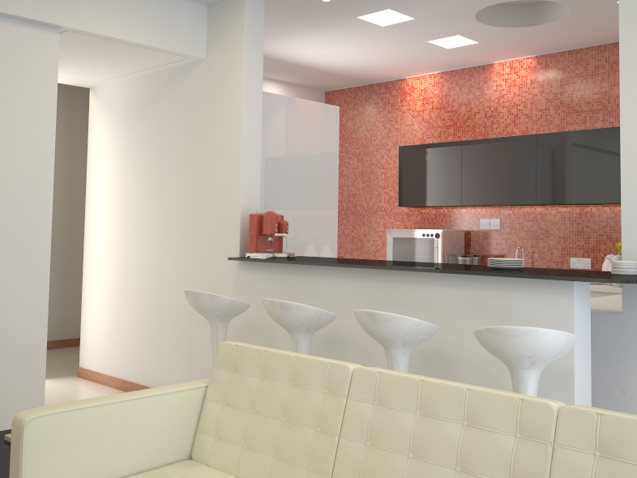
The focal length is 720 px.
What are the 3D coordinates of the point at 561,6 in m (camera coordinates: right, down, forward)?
(2.01, -1.92, 5.78)

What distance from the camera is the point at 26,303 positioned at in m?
4.75

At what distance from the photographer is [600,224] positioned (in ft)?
21.5

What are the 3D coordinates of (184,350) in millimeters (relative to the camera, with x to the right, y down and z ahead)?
(-1057, 873, 5757)

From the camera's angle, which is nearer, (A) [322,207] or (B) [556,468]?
(B) [556,468]

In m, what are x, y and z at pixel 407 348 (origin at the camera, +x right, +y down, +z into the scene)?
(0.46, 0.56, 3.75)

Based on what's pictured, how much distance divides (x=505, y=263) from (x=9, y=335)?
10.3 ft

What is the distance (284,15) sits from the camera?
5843 mm

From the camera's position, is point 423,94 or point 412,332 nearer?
point 412,332

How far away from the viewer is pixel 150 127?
615 centimetres

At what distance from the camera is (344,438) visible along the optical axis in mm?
2568

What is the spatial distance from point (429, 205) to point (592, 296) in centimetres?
196

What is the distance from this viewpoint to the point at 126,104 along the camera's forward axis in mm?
6433

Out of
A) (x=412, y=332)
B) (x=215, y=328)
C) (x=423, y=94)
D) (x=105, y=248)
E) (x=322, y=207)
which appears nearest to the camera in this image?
(x=412, y=332)

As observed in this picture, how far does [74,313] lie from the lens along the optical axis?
28.4 ft

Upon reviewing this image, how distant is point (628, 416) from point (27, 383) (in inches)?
155

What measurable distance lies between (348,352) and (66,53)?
10.5 ft

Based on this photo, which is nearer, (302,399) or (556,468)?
(556,468)

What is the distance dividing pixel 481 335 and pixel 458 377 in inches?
31.6

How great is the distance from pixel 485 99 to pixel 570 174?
1.43 metres

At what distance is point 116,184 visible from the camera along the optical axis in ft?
21.4

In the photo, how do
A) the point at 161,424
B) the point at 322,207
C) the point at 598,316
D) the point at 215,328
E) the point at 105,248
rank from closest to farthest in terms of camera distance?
the point at 161,424 < the point at 598,316 < the point at 215,328 < the point at 322,207 < the point at 105,248

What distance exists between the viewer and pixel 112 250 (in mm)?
6550
